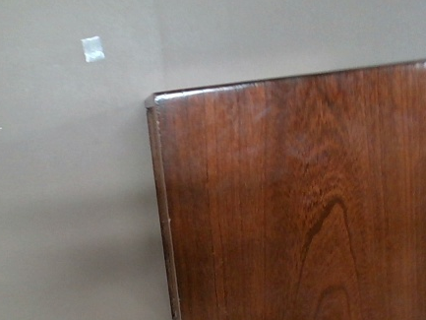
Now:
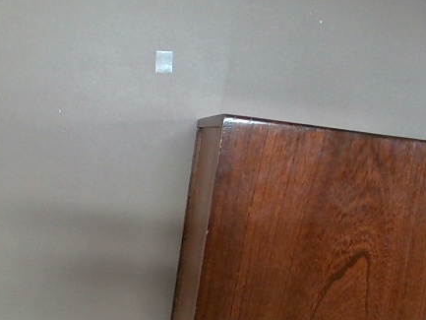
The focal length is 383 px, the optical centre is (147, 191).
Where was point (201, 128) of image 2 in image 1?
[149, 109]
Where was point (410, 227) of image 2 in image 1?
[378, 161]
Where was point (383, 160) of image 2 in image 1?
[332, 98]
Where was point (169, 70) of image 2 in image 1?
[101, 56]
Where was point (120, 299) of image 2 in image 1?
[115, 300]
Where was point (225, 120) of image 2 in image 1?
[157, 99]
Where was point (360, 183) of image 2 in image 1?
[315, 129]
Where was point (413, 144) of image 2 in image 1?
[360, 73]
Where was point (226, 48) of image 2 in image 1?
[154, 18]
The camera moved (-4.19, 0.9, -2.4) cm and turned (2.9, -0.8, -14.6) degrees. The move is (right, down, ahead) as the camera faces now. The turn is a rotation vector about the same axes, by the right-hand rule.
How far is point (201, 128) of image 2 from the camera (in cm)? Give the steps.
In image 1: (149, 109)
Lens distortion: small
Corrected for the turn = (149, 109) rotated by (-2.9, 0.8, 14.6) degrees = (172, 133)
Shift in x = 172 - 201 = -29 px
Pixels from centre = 172 - 147 = 25 px
Depth = (focal length * move right - pixels from centre * move ahead) / shift = (383 * (-4.19) - 25 * (-2.4)) / (-29) = (-1604.77 - (-60)) / (-29) = -1544.77 / (-29) = 53.3 cm
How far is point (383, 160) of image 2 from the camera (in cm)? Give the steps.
In image 1: (332, 98)
Lens distortion: small
Corrected for the turn = (332, 98) rotated by (-2.9, 0.8, 14.6) degrees = (352, 168)
Shift in x = 352 - 383 = -31 px
Pixels from centre = 352 - 147 = 205 px
Depth = (focal length * move right - pixels from centre * move ahead) / shift = (383 * (-4.19) - 205 * (-2.4)) / (-31) = (-1604.77 - (-492)) / (-31) = -1112.77 / (-31) = 35.9 cm
